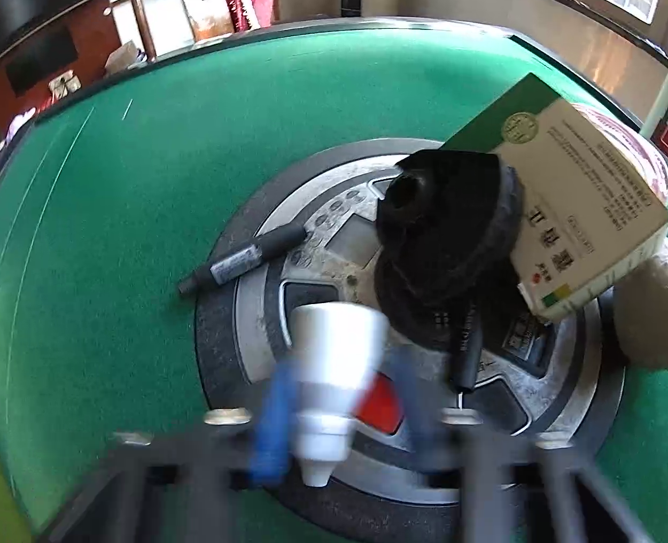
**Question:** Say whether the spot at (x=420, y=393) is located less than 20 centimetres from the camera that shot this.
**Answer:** Yes.

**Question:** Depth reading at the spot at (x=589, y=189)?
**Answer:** 9.6 centimetres, roughly.

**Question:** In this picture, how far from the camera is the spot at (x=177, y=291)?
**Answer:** Around 15.8 centimetres.

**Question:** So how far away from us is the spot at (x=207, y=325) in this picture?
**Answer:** 14.8 centimetres from the camera.

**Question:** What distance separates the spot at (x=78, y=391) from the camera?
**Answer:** 12.6 centimetres, roughly.

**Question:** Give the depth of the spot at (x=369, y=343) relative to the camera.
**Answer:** The depth is 11.4 centimetres.

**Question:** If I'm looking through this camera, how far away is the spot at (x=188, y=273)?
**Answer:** The camera is 16.4 centimetres from the spot at (x=188, y=273).

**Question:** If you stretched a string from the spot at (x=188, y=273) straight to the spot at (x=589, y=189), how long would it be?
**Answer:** Around 19.2 centimetres.

